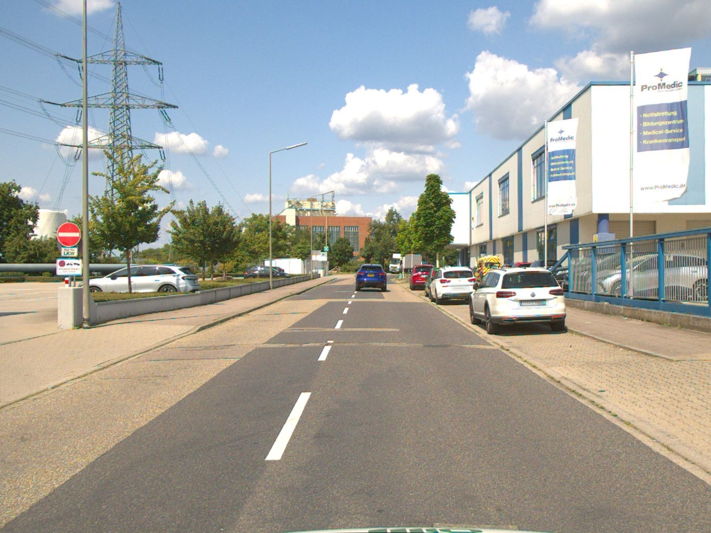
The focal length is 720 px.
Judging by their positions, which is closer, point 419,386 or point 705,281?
point 419,386

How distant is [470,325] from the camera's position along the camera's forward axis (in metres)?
19.2

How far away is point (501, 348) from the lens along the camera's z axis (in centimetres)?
1391

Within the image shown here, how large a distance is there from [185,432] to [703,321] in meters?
11.2

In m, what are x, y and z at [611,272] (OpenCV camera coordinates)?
(7.43, 0.17, 20.55)

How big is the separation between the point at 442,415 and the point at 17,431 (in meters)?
4.15

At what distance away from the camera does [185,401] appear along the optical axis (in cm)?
827

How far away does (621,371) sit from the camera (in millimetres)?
10299

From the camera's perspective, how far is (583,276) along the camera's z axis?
23209mm

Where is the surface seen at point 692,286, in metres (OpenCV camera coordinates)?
(7.36, 0.42, 15.39)

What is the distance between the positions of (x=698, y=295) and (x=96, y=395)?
40.2 ft

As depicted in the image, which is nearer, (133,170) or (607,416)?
(607,416)

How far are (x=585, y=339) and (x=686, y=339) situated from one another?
225cm

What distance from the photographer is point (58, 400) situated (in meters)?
8.70

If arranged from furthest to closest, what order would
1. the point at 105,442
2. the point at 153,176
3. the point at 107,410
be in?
the point at 153,176 > the point at 107,410 > the point at 105,442

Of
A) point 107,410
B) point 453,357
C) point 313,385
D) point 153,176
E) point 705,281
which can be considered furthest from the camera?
point 153,176

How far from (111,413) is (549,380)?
225 inches

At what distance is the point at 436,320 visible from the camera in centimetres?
2014

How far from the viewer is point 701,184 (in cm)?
3732

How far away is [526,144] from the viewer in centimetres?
5473

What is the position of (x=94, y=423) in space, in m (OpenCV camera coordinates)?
(-2.59, 1.49, 7.28)

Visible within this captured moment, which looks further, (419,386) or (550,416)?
(419,386)

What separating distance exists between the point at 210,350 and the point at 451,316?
427 inches
